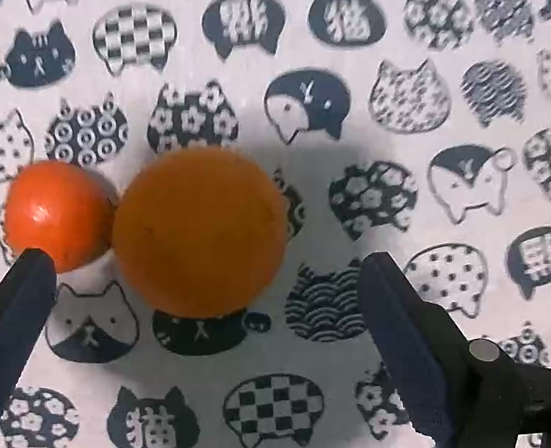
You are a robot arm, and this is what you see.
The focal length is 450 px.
[request] Work out how far the point at (401, 150) is from the camera's viewpoint. Round it.
[reply] About 8 in from the camera.
[request] Is the point at (230, 191) less than 8 in from the camera? Write 1 for yes and 0 for no.
[reply] 1
[request] Straight-line distance, the point at (401, 150) to the point at (547, 27)? Round it.
[reply] It comes to 5 in.
[request] At what distance from the camera does the point at (295, 135) appear? Round it.
[reply] Depth: 8 in.
